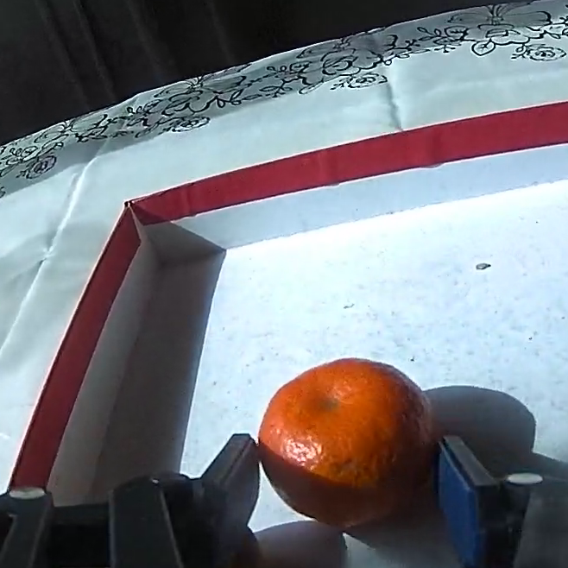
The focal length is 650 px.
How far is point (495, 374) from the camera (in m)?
0.192
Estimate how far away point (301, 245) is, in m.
0.262
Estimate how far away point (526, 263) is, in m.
0.226
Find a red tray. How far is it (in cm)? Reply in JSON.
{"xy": [83, 344], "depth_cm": 21.2}
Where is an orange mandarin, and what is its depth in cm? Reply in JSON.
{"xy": [347, 438], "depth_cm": 13.7}
